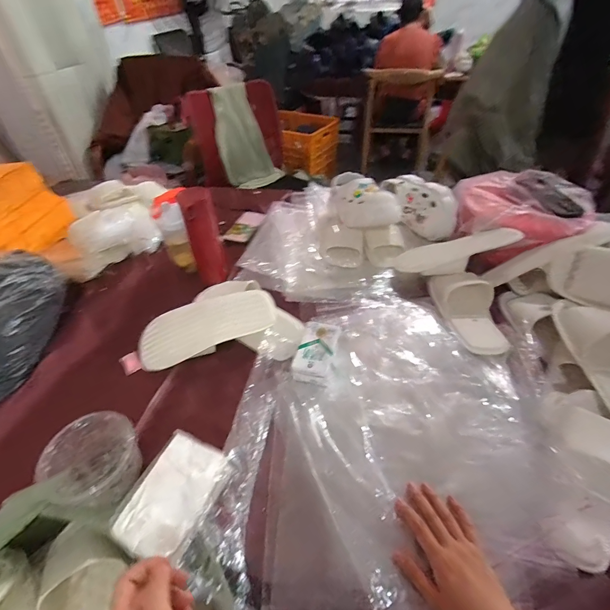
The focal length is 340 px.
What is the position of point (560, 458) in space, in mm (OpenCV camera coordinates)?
(345, 207, 460)

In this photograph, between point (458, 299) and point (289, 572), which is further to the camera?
point (458, 299)

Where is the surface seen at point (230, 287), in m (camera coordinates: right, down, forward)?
(-0.150, -0.035, 0.687)

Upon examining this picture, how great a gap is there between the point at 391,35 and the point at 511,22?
92.5 cm

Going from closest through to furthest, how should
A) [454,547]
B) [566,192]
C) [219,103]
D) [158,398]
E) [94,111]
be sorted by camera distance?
1. [454,547]
2. [158,398]
3. [566,192]
4. [219,103]
5. [94,111]

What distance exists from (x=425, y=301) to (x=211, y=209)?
476 mm

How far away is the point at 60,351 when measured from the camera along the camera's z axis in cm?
65.8

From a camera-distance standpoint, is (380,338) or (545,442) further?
(380,338)

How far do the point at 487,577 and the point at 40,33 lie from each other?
209.8cm

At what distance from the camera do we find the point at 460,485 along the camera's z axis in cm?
46.4

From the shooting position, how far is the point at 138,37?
6.777 ft

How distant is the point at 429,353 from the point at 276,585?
39.3cm

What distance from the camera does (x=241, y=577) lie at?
16.06 inches

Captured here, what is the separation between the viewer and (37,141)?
1.49m

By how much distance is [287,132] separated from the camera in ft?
6.91

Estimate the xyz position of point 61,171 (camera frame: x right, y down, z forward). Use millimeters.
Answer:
(-1110, -611, 1554)

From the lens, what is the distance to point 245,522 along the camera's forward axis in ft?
1.45

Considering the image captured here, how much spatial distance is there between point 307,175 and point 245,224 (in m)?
1.29

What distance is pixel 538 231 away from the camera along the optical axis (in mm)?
762

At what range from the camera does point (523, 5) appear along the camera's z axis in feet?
3.30

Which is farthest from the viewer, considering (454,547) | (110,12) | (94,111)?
(110,12)

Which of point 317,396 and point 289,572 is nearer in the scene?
point 289,572

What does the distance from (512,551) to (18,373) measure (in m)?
0.79
